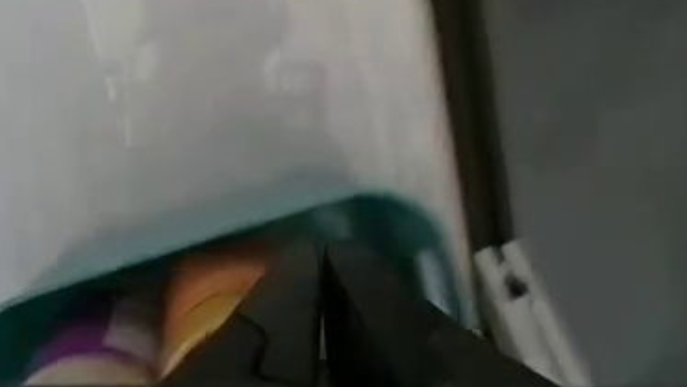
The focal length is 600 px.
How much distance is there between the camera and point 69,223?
0.732ft

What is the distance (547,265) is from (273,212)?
0.71 meters

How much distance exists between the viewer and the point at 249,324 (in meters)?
0.07

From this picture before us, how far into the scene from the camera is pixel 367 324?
75 millimetres

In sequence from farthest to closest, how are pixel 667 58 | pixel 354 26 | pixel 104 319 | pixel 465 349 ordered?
pixel 667 58, pixel 354 26, pixel 104 319, pixel 465 349

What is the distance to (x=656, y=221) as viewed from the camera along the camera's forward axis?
2.954ft

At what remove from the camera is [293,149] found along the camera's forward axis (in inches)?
9.39

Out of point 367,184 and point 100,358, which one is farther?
point 367,184

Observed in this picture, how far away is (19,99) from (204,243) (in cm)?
8.8

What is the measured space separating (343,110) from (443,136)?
0.04 metres

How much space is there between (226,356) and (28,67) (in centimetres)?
18.4

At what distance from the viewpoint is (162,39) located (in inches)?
8.42

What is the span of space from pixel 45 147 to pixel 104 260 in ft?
0.16

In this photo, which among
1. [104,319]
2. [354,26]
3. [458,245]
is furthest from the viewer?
[458,245]

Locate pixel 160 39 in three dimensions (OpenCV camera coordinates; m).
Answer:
(-0.068, -0.057, 0.214)

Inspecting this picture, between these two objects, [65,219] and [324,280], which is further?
[65,219]

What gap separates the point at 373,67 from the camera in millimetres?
238

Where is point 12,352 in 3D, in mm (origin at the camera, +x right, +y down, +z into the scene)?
(-106, 51, 183)

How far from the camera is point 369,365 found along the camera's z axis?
2.98 inches

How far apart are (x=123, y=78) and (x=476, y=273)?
0.17 meters

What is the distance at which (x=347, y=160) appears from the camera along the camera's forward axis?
24.6cm

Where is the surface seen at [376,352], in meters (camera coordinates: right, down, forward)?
(0.004, 0.018, 0.072)

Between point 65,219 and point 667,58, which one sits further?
point 667,58
